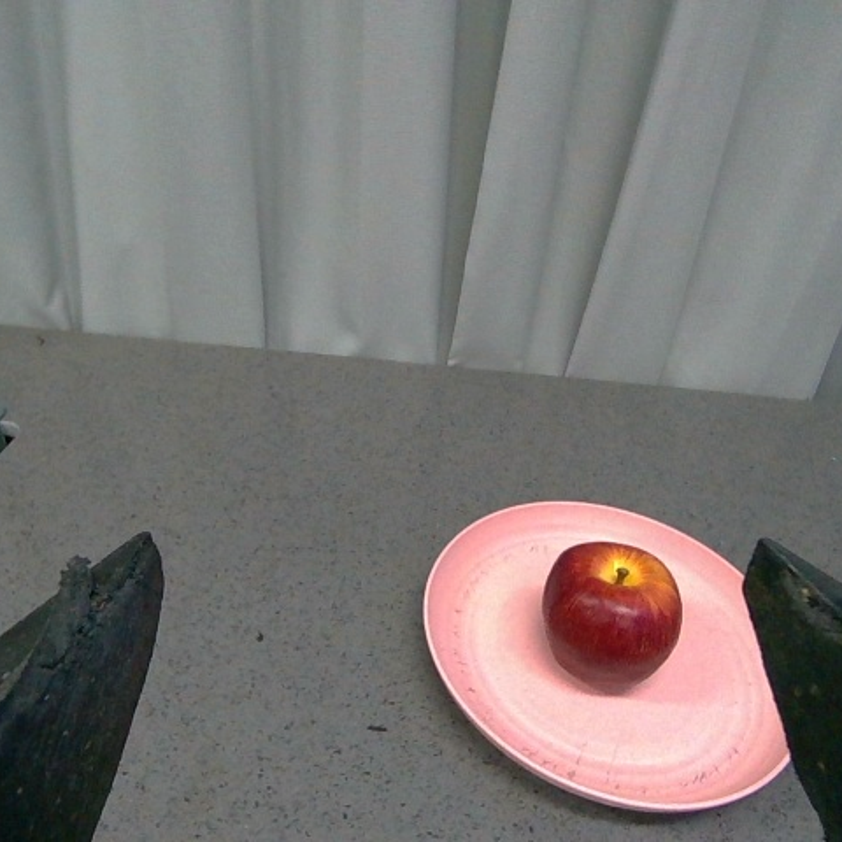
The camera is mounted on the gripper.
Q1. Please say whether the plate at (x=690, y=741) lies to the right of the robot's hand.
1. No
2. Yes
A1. 2. Yes

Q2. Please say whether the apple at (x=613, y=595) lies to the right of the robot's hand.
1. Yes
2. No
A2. 1. Yes

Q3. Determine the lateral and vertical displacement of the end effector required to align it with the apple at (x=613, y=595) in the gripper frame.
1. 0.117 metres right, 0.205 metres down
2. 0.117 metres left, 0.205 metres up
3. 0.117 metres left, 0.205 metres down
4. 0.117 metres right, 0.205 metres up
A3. 1. 0.117 metres right, 0.205 metres down

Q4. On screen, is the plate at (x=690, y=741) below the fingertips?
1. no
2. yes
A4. 2. yes

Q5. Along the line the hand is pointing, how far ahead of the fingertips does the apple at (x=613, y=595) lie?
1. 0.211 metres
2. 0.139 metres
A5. 1. 0.211 metres

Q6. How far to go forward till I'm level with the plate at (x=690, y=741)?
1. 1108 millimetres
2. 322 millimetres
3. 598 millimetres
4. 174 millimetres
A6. 4. 174 millimetres

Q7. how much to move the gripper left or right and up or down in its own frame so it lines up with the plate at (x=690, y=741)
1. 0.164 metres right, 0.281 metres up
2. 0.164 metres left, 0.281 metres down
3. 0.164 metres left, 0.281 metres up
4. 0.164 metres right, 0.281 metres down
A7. 4. 0.164 metres right, 0.281 metres down

